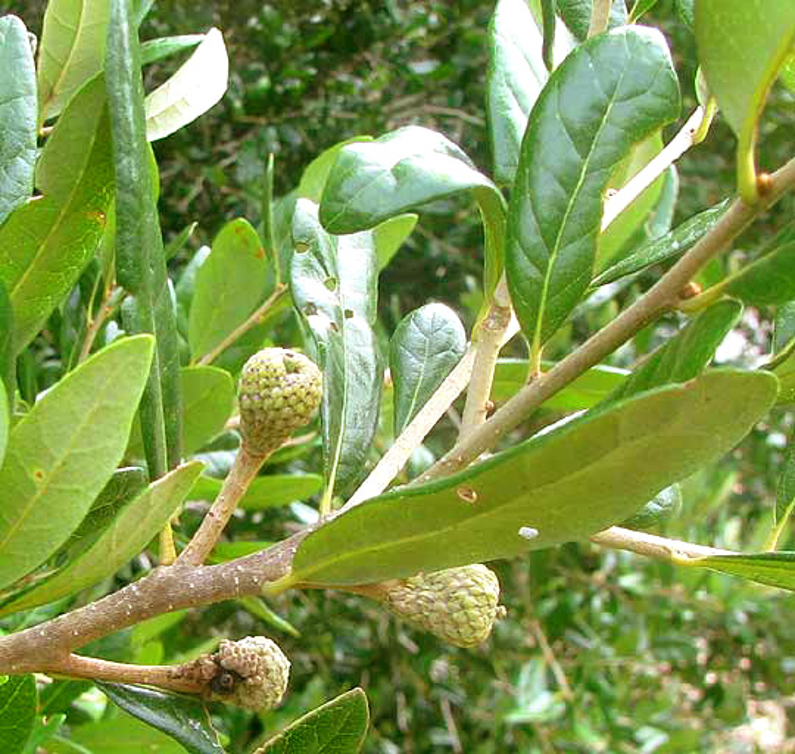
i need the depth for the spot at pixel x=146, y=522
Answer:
216 millimetres
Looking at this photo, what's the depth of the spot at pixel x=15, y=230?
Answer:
238 millimetres
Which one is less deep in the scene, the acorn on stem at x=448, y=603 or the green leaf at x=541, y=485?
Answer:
The green leaf
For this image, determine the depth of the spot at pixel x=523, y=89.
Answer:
250 millimetres
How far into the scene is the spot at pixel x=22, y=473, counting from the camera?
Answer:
205 millimetres
